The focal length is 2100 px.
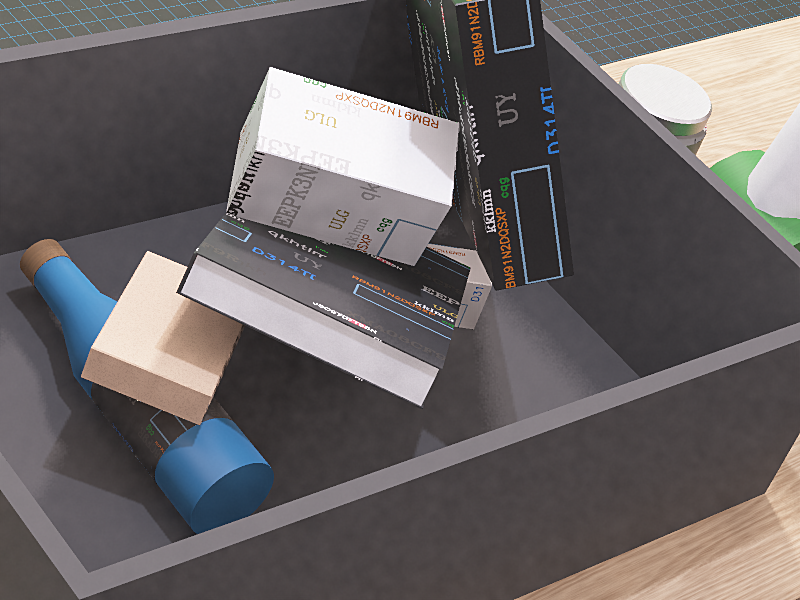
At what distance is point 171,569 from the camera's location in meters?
1.03

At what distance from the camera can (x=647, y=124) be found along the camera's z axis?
1456mm

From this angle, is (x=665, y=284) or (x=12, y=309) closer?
(x=12, y=309)

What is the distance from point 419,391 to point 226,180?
1.120 feet

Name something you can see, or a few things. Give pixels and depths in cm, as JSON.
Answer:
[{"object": "box", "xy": [163, 344], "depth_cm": 125.9}, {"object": "bottle", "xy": [160, 440], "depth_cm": 126.2}]

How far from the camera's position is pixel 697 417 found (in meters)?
1.30

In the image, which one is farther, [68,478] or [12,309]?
[12,309]

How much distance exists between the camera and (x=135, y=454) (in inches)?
50.59

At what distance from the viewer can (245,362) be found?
1.41 metres

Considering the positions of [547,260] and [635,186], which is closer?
[547,260]

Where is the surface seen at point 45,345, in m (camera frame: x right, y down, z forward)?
(-0.230, 0.029, 1.361)

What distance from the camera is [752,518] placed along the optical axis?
1.44 m

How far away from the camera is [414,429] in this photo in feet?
4.61

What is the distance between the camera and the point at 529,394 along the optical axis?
146.6 centimetres

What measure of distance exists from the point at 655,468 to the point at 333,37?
0.39 meters

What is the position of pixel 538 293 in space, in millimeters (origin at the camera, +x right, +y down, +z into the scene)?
(103, -5, 1556)

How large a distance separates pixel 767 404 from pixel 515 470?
24.1 cm

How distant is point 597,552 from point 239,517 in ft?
0.77
